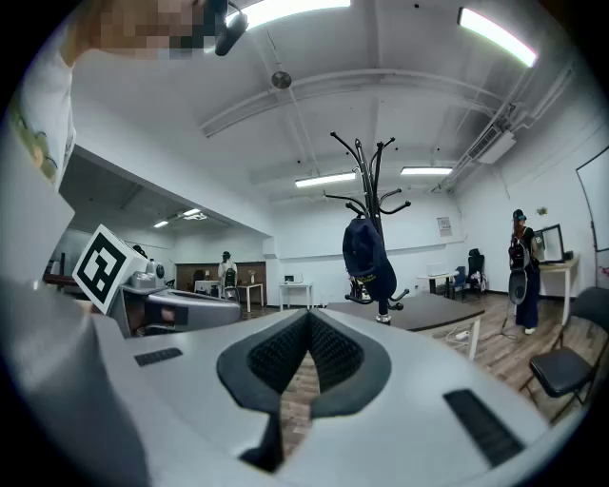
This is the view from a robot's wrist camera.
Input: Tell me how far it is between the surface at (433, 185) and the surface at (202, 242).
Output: Best guess: 25 feet.
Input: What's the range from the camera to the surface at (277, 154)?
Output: About 9 feet from the camera.
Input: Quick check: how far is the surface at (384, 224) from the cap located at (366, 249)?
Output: Just about 12 feet.
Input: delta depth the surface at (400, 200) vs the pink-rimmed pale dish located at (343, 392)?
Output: I can't answer that: there isn't a pink-rimmed pale dish in the photo.
